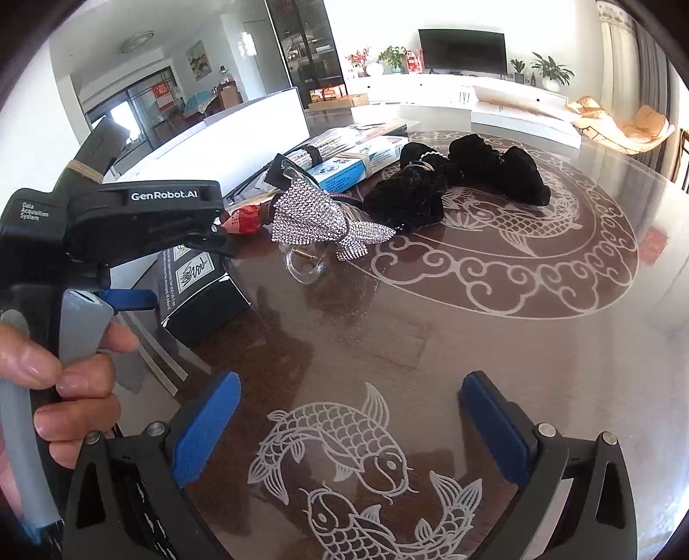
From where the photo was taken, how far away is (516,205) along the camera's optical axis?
0.624 feet

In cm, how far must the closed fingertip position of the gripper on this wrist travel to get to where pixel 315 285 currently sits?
6.8

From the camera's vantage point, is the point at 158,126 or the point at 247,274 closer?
the point at 247,274

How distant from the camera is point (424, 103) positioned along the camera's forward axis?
227.6cm

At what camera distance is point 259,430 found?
0.392ft

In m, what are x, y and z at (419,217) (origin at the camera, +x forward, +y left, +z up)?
(0.177, -0.049, 0.055)

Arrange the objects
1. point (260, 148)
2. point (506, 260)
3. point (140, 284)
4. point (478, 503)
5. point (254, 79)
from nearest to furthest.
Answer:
point (478, 503) → point (506, 260) → point (140, 284) → point (260, 148) → point (254, 79)

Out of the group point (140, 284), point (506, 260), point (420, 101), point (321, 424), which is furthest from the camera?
point (420, 101)

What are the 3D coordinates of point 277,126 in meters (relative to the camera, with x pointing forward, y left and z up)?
(0.346, 0.115, 0.269)

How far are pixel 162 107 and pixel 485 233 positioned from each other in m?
6.083

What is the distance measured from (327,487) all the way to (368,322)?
0.300 feet

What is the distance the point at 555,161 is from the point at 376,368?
357 mm

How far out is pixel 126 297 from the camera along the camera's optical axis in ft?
0.535

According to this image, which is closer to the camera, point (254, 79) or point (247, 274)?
point (247, 274)

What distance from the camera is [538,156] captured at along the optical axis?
0.820ft

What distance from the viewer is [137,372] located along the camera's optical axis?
160 millimetres

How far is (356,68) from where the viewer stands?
232.1cm

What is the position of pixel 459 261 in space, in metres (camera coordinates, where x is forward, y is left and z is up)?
(0.164, -0.073, 0.023)

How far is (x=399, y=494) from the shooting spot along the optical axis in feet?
0.292

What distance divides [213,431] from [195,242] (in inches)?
4.02

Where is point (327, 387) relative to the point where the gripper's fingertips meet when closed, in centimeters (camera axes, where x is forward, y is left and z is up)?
(0.0, 1.2, -1.0)

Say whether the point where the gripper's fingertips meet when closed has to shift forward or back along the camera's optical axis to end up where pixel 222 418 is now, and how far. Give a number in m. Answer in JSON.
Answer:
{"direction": "back", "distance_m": 0.041}

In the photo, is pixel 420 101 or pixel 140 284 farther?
pixel 420 101

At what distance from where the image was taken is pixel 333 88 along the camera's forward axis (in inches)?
94.72

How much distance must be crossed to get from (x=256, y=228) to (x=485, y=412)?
0.221 metres

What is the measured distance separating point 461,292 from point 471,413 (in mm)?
75

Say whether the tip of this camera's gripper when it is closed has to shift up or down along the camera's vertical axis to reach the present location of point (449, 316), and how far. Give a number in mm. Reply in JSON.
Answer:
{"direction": "up", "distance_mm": 25}
